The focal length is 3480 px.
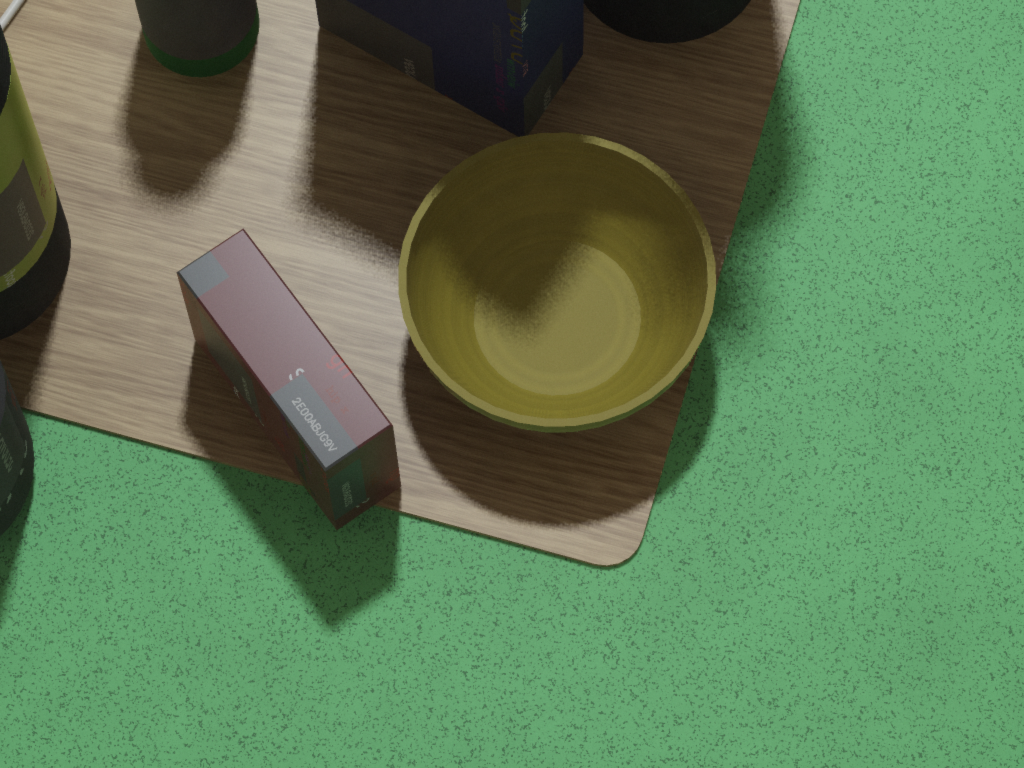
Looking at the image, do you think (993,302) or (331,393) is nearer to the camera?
(331,393)

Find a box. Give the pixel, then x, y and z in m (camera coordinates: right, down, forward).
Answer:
(290, 379), at (-0.077, -0.002, 1.212)

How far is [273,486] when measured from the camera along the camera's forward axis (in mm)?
1270

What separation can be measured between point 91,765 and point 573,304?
0.24 m

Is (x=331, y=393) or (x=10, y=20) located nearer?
(x=331, y=393)

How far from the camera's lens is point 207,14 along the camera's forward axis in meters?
1.28

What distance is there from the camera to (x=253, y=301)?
1222 mm

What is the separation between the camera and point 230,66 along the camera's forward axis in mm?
1326

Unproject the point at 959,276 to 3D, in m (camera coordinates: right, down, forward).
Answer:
(0.166, -0.040, 1.296)

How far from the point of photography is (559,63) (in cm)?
130.1

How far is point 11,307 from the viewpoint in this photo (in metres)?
1.27

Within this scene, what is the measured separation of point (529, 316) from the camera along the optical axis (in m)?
1.29

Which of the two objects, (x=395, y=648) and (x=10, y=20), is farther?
(x=10, y=20)

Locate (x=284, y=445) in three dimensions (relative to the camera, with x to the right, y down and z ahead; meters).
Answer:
(-0.082, 0.022, 1.249)

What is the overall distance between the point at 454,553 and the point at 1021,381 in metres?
0.22

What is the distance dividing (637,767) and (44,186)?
294 mm

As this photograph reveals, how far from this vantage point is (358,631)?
49.23 inches

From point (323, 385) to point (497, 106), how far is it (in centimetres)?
15.0
